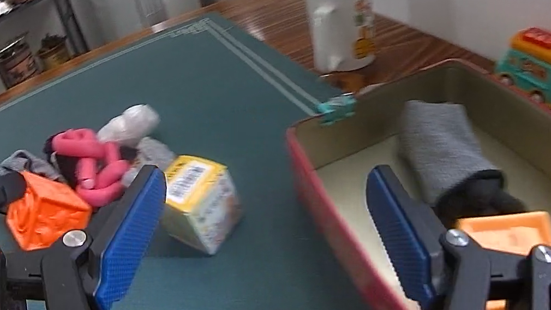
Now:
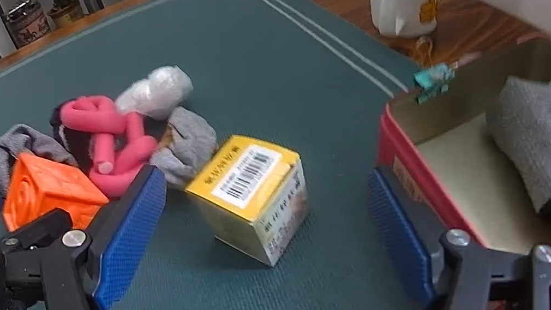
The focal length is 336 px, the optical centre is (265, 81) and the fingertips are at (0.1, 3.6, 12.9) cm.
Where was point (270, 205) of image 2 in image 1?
[202, 203]
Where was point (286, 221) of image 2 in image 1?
[220, 218]
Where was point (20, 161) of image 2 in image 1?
[21, 177]
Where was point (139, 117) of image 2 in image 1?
[116, 145]
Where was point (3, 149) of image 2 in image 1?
[6, 169]
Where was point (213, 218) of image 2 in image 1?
[164, 216]
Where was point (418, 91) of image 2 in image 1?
[320, 117]
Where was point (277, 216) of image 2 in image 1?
[210, 213]
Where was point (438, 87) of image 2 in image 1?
[342, 113]
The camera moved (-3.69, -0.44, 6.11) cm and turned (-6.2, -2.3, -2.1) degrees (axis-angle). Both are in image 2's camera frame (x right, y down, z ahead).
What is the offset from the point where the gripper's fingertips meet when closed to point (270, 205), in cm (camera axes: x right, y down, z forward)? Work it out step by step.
Same point in image 1: (202, 203)
Lens distortion: too large to triangulate
Estimated depth: about 14.9 cm
Right of the camera: about 0.3 cm
Down from the camera: about 5.8 cm
Offset = (right, down, depth) - fingertips = (0.3, 5.8, 14.9) - (0.1, 3.6, 12.9) = (0.2, 2.2, 2.0) cm
Between the fingers? no
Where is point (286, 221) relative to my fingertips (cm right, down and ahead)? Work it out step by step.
Same point in image 1: (220, 218)
Lens distortion: too large to triangulate
Estimated depth: about 16.7 cm
Right of the camera: about 1.1 cm
Down from the camera: about 7.4 cm
Offset = (right, down, depth) - fingertips = (1.1, 7.4, 16.7) - (0.1, 3.6, 12.9) = (1.0, 3.8, 3.8) cm
Between the fingers? no
